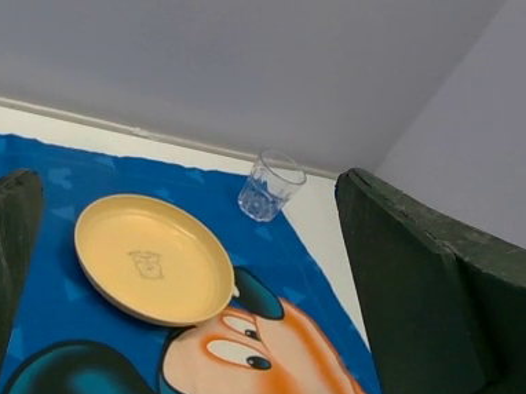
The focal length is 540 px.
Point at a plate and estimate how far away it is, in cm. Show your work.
Location: (146, 254)
Edges: (77, 222), (229, 298)
Span in pixels = √((229 - 77)² + (298 - 222)²) = 170 px
True span ≈ 19.7 cm
Depth = focal length × true span / span in pixels = 540 × 19.7 / 170 = 62.6 cm
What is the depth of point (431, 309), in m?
0.089
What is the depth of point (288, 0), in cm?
85.7
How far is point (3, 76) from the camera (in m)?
0.783
